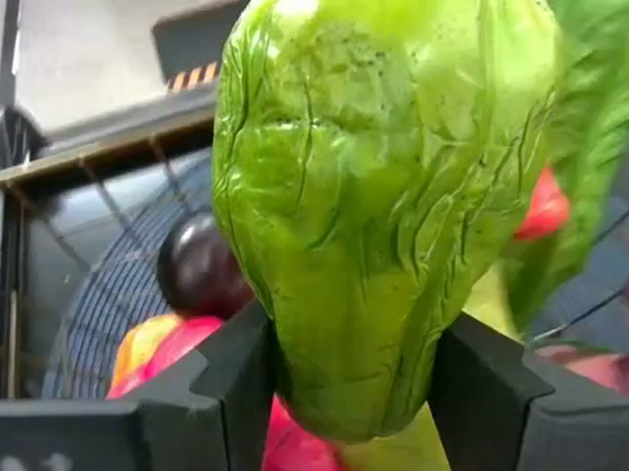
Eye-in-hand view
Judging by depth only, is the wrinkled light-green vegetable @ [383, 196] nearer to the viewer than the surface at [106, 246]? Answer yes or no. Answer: yes
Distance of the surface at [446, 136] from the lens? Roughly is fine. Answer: 0.07 metres
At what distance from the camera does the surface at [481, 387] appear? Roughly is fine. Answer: 0.07 metres
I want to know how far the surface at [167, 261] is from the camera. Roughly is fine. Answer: 0.17 metres
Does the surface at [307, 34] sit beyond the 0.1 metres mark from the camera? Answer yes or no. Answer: no
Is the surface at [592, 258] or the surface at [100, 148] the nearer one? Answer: the surface at [592, 258]
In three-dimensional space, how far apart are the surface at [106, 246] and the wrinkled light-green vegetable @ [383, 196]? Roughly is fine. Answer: 0.28 metres
